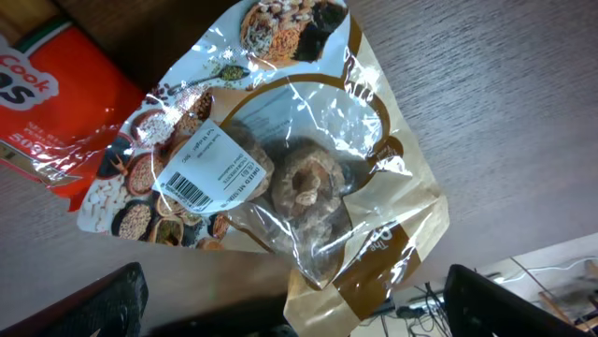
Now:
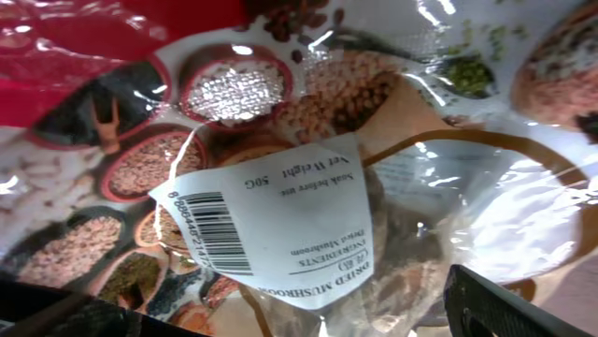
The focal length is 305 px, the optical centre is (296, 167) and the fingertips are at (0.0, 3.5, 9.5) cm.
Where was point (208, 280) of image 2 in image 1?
[209, 224]
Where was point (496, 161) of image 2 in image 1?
[289, 91]
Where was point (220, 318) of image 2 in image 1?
[227, 241]
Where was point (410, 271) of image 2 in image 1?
[302, 166]
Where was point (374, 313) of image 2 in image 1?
[293, 195]
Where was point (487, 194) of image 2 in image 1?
[300, 107]
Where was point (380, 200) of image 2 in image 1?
[247, 138]
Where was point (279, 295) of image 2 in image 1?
[228, 203]
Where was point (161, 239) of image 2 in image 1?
[171, 210]
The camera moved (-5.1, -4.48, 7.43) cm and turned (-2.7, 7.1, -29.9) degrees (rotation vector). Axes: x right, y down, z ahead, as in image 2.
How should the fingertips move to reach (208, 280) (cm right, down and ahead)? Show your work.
Match in image 1: (209, 224)
Lens distortion: small
Without the rotation = (209, 224) rotated by (2.7, -7.1, 29.9) degrees = (154, 149)
Disparity in y = 149 - 280 = -131 px
Pixels from centre = 149 - 167 = -18 px
Depth = (focal length · move down - pixels from centre · move ahead) / disparity = (305 · (-4.48) - (-18) · 7.43) / (-131) = (-1366.4 - (-133.74)) / (-131) = -1232.66 / (-131) = 9.4 cm
Right of the camera = (x - centre x) · depth / focal length = (208 - 296) · 9.4 / 305 = -2.7 cm
Down from the camera = (y - centre y) · depth / focal length = (280 - 167) · 9.4 / 305 = 3.5 cm
Offset = (right, down, depth) - fingertips = (-2.7, 3.5, 9.4) - (0.0, 3.5, 9.5) = (-2.7, 0.0, -0.1) cm
Between the fingers? maybe
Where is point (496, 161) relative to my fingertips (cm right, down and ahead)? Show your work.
Match in image 1: (289, 91)
Lens distortion: small
Without the rotation = (289, 91) rotated by (2.7, -7.1, 29.9) degrees = (296, 73)
Disparity in x = 296 - 496 = -200 px
Pixels from centre = 296 - 296 = 0 px
Depth = (focal length · move right - pixels from centre · move ahead) / disparity = (305 · (-5.1) - 0 · 7.43) / (-200) = (-1555.5 - 0) / (-200) = -1555.5 / (-200) = 7.8 cm
Right of the camera = (x - centre x) · depth / focal length = (496 - 296) · 7.8 / 305 = 5.1 cm
Down from the camera = (y - centre y) · depth / focal length = (161 - 167) · 7.8 / 305 = -0.2 cm
Offset = (right, down, depth) - fingertips = (5.1, -0.2, 7.8) - (0.0, 3.5, 9.5) = (5.1, -3.7, -1.7) cm
Between the fingers? no
